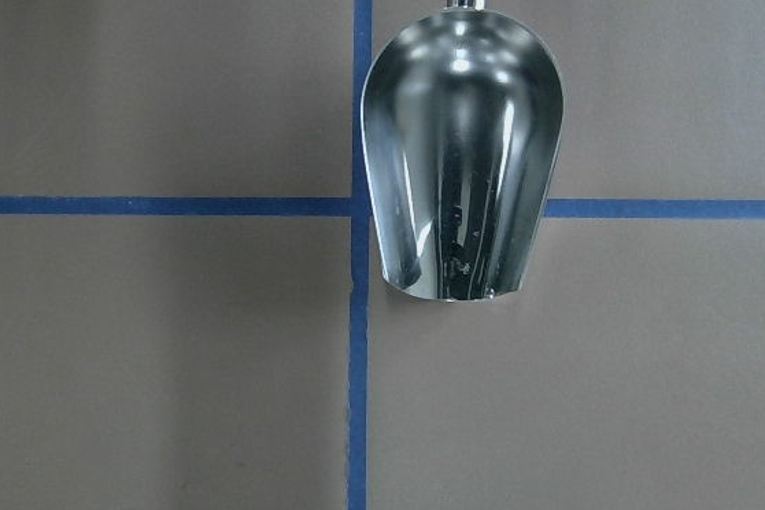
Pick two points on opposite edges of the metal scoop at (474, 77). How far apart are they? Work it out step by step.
True size ~ 9.0 cm
Edges: (368, 77), (558, 77)
Size in the image = 558 - 368 = 190 px
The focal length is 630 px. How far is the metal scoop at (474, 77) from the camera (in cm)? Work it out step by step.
Distance from the camera = focal length * true size / size in the image = 630 * 9.0 / 190 = 29.8 cm
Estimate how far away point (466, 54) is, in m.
0.302
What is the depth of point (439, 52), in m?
0.304
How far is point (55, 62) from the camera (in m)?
0.355
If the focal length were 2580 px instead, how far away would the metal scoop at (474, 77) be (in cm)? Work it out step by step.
Distance from the camera = focal length * true size / size in the image = 2580 * 9.0 / 190 = 122.2 cm
